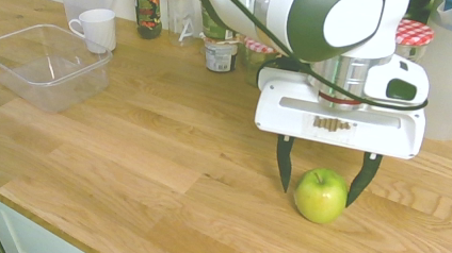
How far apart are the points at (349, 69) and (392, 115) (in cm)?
8.6
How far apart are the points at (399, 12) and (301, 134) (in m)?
0.179
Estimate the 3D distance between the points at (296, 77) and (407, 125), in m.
0.136
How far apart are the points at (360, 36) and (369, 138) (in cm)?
16.0
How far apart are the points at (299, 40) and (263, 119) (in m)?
0.182
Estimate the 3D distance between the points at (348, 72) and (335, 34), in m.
0.089
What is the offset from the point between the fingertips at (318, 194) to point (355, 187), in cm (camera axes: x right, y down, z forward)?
3.7, -1.3, -4.0
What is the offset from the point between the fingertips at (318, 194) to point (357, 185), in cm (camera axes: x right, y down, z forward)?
3.9, -1.6, -4.2
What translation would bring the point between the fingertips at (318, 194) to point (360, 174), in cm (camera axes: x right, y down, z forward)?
3.9, -3.0, -5.2
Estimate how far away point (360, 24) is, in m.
0.369
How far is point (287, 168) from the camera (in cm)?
56.9
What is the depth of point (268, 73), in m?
0.517
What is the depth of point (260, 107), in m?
0.528
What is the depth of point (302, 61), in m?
0.384
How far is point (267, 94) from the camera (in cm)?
51.5
